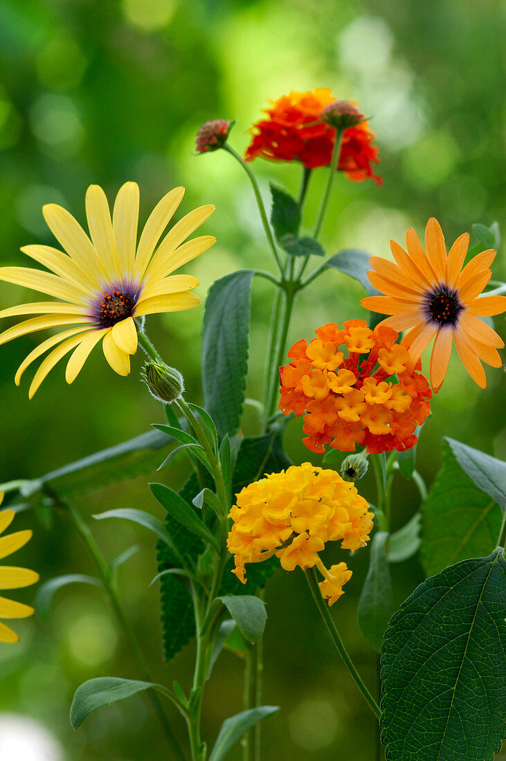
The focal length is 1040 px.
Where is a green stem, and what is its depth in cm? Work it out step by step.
Location: (338, 640)
Edge pixels: (306, 571), (378, 718)
Apparent size = √((378 - 306)² + (718 - 571)²) = 164 px
Actual size ≈ 4.3 cm
Depth = focal length · actual size / apparent size = 1040 · 4.3 / 164 = 27.3 cm
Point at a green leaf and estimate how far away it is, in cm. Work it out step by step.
Location: (227, 349)
Edge pixels: (222, 435), (232, 272)
Apparent size = √((232 - 222)² + (435 - 272)²) = 163 px
Actual size ≈ 5.1 cm
Depth = focal length · actual size / apparent size = 1040 · 5.1 / 163 = 32.5 cm
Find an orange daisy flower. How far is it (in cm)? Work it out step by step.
Location: (438, 301)
Edge pixels: (392, 241), (485, 385)
Apparent size = √((485 - 392)² + (385 - 241)²) = 171 px
Actual size ≈ 4.6 cm
Depth = focal length · actual size / apparent size = 1040 · 4.6 / 171 = 28.0 cm
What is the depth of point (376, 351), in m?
0.27
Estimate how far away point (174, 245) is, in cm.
27.3
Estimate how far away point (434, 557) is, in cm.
36.4
